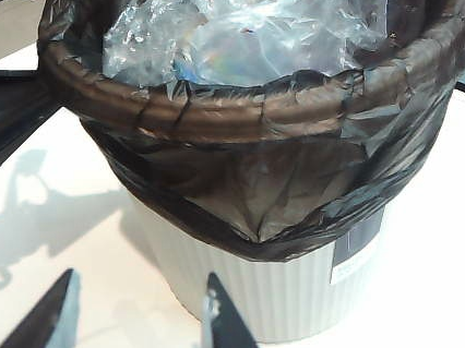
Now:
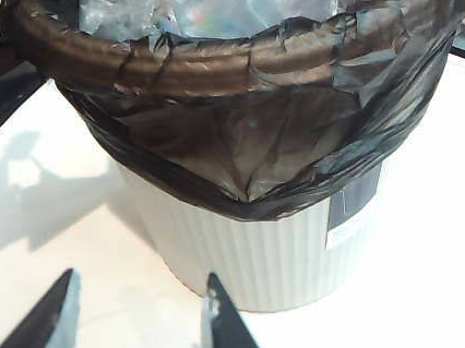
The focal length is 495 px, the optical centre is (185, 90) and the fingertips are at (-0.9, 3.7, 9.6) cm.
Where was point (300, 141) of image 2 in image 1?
[310, 185]
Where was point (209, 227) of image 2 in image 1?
[218, 263]
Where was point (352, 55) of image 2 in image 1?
[359, 109]
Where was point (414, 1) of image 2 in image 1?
[418, 60]
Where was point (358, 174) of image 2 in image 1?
[363, 217]
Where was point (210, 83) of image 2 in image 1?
[225, 131]
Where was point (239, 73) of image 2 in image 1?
[253, 123]
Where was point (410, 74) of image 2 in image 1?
[414, 126]
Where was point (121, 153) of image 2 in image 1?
[139, 188]
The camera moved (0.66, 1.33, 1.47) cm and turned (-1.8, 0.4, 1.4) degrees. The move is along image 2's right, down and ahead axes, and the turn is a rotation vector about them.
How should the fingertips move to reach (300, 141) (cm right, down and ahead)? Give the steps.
In image 1: (310, 185)
Lens distortion: small
Without the rotation = (310, 185) rotated by (1.8, -0.4, -1.4) degrees = (308, 166)
Parallax in y = 166 - 141 = 25 px
Pixels from centre = 166 - 90 = 76 px
Depth = (focal length × move down - pixels from centre × move ahead) / parallax = (495 × 1.33 - 76 × 1.47) / 25 = (658.35 - 111.72) / 25 = 546.63 / 25 = 21.9 cm
Right of the camera = (x - centre x) × depth / focal length = (300 - 185) × 21.9 / 495 = 5.1 cm
Down from the camera = (y - centre y) × depth / focal length = (141 - 90) × 21.9 / 495 = 2.3 cm
Offset = (right, down, depth) - fingertips = (5.1, 2.3, 21.9) - (-0.9, 3.7, 9.6) = (6.0, -1.4, 12.3) cm
Is that point where the fingertips would close? no
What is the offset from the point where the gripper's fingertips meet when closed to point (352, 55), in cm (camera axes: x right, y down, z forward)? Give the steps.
In image 1: (359, 109)
Lens distortion: small
Without the rotation = (359, 109) rotated by (1.8, -0.4, -1.4) degrees = (355, 89)
Parallax in y = 89 - 55 = 34 px
Pixels from centre = 89 - 90 = -1 px
Depth = (focal length × move down - pixels from centre × move ahead) / parallax = (495 × 1.33 - (-1) × 1.47) / 34 = (658.35 - (-1.47)) / 34 = 659.82 / 34 = 19.4 cm
Right of the camera = (x - centre x) × depth / focal length = (352 - 185) × 19.4 / 495 = 6.5 cm
Down from the camera = (y - centre y) × depth / focal length = (55 - 90) × 19.4 / 495 = -1.4 cm
Offset = (right, down, depth) - fingertips = (6.5, -1.4, 19.4) - (-0.9, 3.7, 9.6) = (7.4, -5.1, 9.8) cm
Is that point where the fingertips would close? no
